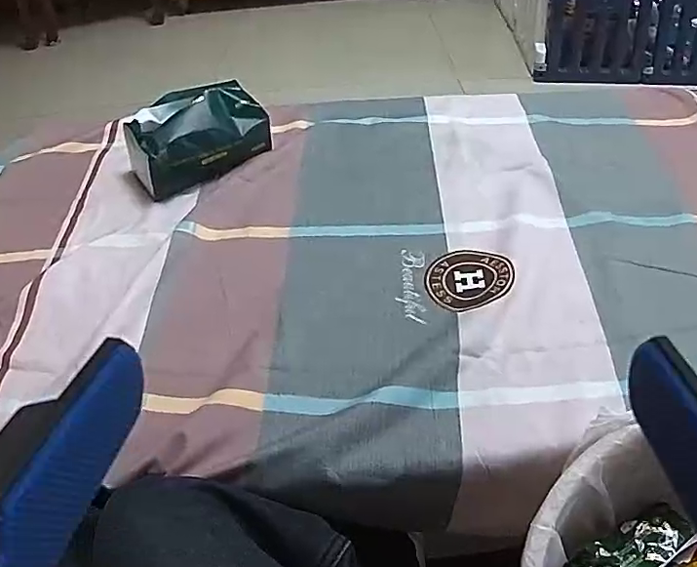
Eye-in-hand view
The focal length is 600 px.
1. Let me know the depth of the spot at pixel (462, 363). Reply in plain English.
It's about 480 mm away.
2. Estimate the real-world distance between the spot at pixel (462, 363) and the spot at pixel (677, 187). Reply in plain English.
360 mm or so.
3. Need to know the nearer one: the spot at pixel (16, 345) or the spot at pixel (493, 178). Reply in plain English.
The spot at pixel (16, 345), I think.
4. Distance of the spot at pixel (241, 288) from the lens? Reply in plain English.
555 mm.
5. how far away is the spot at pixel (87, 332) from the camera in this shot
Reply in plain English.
It's roughly 518 mm from the lens.
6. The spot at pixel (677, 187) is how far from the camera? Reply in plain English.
Maybe 615 mm.
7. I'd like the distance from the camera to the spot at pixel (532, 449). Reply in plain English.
Maybe 421 mm.
